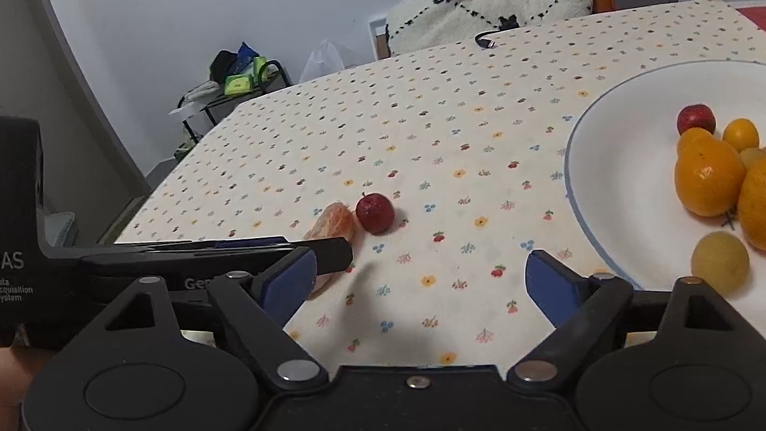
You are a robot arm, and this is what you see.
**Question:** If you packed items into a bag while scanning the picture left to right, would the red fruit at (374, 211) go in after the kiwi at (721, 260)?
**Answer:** No.

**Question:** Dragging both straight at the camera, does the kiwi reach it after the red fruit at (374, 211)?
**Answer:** No.

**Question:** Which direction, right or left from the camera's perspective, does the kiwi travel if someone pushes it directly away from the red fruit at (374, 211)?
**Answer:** Right.

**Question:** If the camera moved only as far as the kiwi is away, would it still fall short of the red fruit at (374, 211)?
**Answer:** Yes.

